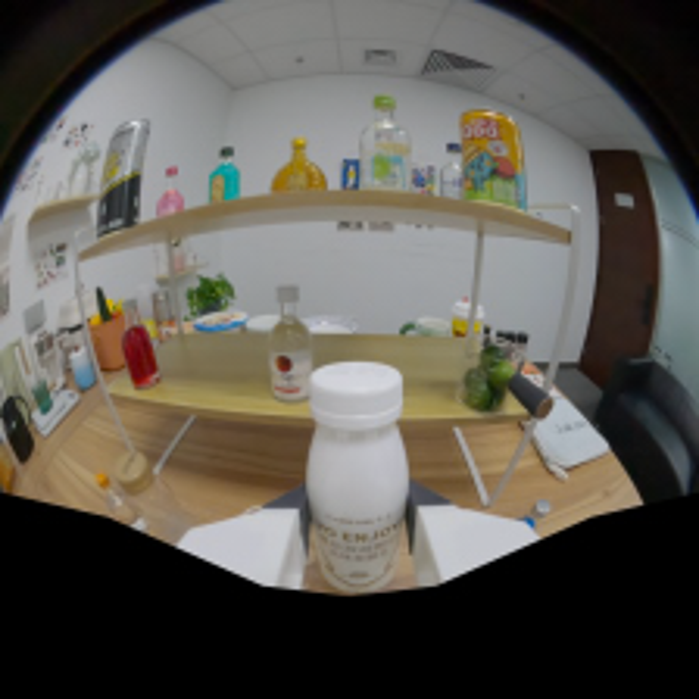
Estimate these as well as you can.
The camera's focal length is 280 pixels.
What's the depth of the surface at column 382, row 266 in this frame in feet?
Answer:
6.4 ft
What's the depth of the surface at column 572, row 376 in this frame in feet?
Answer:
6.9 ft
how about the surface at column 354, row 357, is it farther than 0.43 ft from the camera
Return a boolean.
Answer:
true
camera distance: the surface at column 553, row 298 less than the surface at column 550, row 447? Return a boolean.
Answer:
false
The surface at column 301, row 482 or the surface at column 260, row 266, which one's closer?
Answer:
the surface at column 301, row 482
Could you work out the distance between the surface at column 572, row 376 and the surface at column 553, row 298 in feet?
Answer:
2.9 ft
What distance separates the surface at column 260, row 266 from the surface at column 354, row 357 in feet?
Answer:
6.2 ft
